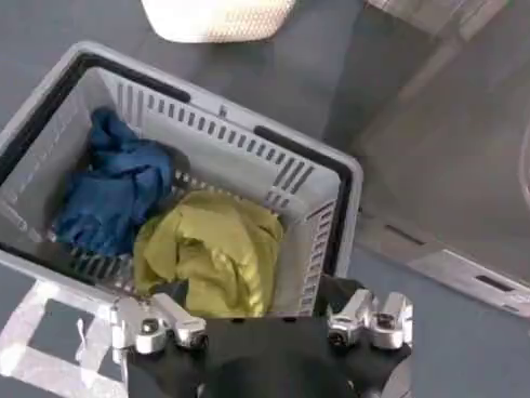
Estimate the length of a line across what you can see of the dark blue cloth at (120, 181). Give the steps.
Real size ≈ 20.0 cm
Opposite edges: (94, 253), (137, 137)
Apparent size = sqrt((137 - 94)^2 + (253 - 137)^2) = 124 px
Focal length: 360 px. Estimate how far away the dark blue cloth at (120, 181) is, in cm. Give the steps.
Depth = focal length * real size / apparent size = 360 * 20.0 / 124 = 58.1 cm
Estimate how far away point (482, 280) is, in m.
0.70
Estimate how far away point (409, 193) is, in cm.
58.3
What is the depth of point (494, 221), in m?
0.56
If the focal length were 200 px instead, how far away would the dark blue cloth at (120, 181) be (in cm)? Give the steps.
Depth = focal length * real size / apparent size = 200 * 20.0 / 124 = 32.3 cm
